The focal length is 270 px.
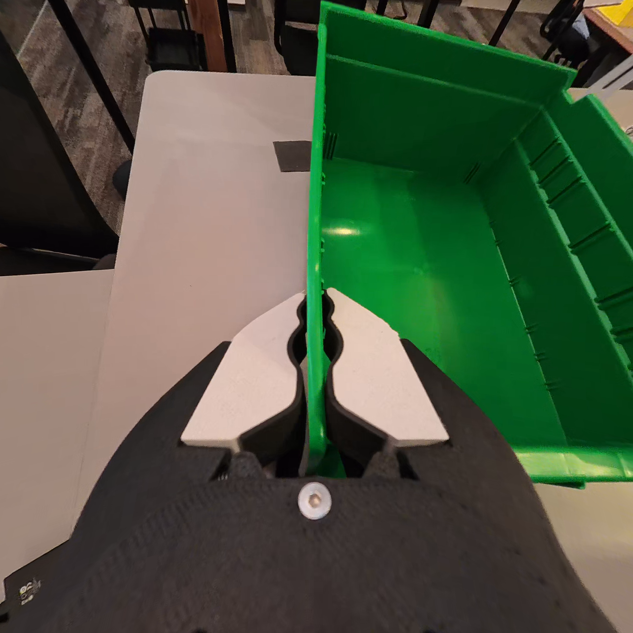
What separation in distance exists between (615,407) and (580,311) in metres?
0.07

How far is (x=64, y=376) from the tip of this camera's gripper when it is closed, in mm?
623

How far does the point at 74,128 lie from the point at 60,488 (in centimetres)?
229.9

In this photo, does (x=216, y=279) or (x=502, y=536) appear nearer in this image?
(x=502, y=536)

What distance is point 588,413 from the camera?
0.18m

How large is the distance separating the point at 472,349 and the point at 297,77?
15.81 inches

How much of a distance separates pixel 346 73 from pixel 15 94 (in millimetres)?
726

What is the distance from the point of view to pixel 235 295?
21.3 centimetres

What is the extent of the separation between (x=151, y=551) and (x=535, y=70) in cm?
34.2

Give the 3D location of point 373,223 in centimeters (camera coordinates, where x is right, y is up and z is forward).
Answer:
(5.4, 8.7, 24.9)

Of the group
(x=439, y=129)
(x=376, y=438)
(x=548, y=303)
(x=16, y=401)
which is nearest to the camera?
(x=376, y=438)

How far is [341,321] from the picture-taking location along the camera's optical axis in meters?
0.10

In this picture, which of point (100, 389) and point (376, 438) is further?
point (100, 389)

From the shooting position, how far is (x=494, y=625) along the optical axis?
0.120 feet

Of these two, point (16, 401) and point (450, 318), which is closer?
point (450, 318)

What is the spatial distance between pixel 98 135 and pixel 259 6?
234.8cm

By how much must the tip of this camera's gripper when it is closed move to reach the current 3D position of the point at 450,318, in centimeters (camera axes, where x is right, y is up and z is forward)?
(11.1, -1.3, 7.6)

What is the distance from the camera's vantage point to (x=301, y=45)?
55.92 inches

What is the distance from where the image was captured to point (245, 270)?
0.733ft

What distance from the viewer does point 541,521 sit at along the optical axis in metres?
0.05

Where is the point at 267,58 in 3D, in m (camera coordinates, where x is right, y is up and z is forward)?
(-0.427, 2.249, 2.318)

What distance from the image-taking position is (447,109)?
232 millimetres

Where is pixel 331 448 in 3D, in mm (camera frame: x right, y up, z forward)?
(5, -46, 93)

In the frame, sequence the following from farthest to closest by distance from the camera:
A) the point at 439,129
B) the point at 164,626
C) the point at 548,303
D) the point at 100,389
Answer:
the point at 439,129, the point at 548,303, the point at 100,389, the point at 164,626

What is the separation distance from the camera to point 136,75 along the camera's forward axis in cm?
204.9

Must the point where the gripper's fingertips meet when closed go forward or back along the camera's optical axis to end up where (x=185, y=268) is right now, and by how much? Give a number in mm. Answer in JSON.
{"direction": "forward", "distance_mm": 74}

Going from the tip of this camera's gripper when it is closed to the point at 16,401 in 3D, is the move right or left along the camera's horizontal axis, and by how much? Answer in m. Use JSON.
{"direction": "left", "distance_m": 0.550}
